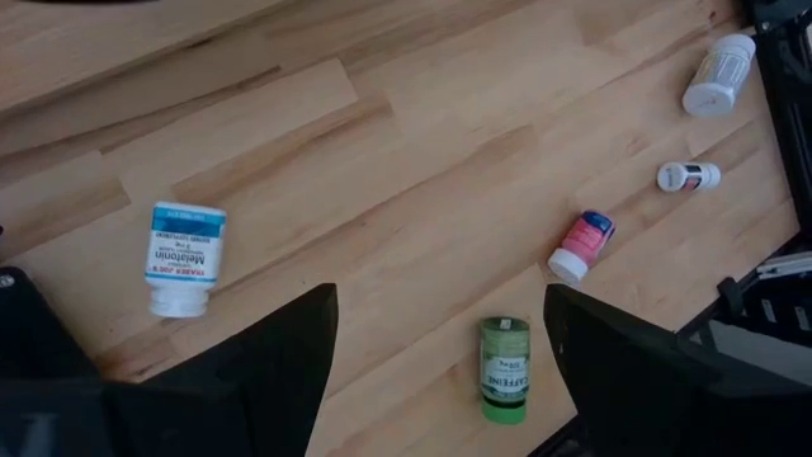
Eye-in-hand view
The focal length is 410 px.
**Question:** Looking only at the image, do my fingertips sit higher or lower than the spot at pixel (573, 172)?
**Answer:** lower

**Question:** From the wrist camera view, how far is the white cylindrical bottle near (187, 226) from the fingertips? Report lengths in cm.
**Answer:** 25.8cm

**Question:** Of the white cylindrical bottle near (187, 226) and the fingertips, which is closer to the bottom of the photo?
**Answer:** the fingertips

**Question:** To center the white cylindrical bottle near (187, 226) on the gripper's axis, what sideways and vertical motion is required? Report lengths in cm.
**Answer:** left: 17.3cm, then down: 4.3cm

